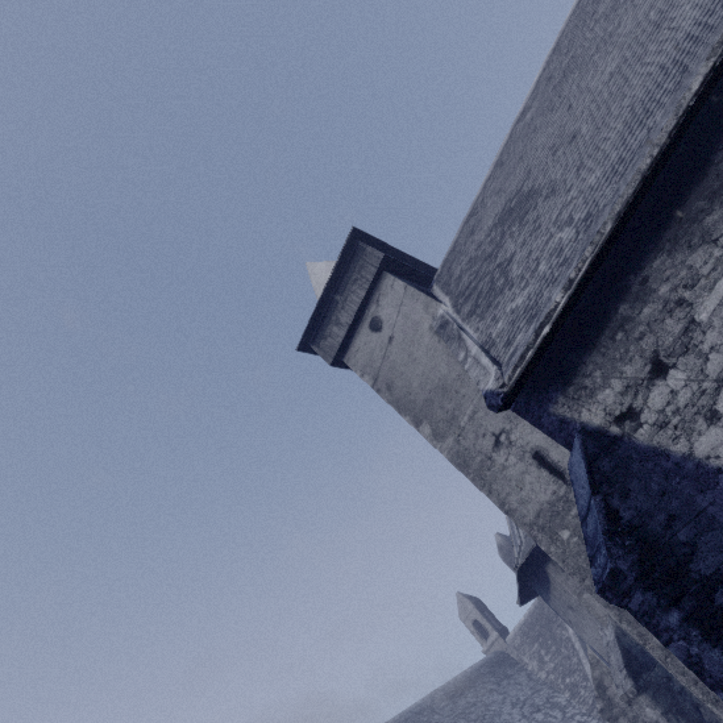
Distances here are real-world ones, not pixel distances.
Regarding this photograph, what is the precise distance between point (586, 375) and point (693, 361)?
3.72 feet

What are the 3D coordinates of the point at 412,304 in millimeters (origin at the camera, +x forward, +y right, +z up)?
(11455, 1450, 1554)

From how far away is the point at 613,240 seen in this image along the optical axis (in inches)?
218

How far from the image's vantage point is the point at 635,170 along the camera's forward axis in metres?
5.12

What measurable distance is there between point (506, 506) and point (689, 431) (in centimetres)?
451

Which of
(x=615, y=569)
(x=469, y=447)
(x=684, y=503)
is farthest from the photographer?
(x=469, y=447)

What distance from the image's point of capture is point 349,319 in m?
13.0

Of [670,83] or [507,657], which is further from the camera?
[507,657]

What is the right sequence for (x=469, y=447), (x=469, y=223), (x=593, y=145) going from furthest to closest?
1. (x=469, y=223)
2. (x=469, y=447)
3. (x=593, y=145)

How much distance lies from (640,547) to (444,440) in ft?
18.8

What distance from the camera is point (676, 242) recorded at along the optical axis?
5260mm

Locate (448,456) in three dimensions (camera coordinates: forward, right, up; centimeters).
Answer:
(998, 208, -220)

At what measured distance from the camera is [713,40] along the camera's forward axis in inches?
196

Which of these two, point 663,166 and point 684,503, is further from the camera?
point 663,166

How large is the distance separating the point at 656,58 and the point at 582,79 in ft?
8.55

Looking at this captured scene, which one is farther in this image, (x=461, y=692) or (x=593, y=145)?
(x=461, y=692)

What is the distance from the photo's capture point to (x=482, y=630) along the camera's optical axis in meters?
30.1

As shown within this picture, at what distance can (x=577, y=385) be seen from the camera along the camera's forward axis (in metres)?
5.85

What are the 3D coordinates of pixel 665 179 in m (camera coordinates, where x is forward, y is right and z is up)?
(5.43, 3.87, 2.31)

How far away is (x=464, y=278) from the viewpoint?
1045cm

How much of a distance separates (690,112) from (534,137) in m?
5.48

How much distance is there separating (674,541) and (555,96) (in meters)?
9.55

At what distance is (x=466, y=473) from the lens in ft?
31.4
